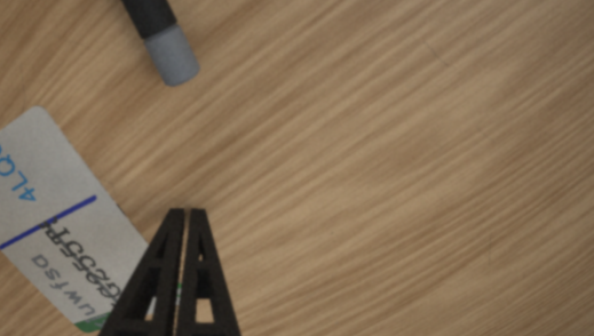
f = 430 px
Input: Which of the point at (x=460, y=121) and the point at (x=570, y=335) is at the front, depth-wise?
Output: point at (x=460, y=121)
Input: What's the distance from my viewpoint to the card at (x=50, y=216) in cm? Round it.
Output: 12
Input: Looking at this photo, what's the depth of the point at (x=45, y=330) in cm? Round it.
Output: 15
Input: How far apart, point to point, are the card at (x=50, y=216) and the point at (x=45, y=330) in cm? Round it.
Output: 7
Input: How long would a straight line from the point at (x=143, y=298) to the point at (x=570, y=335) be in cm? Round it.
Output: 22
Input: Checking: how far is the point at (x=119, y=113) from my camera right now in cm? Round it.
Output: 11
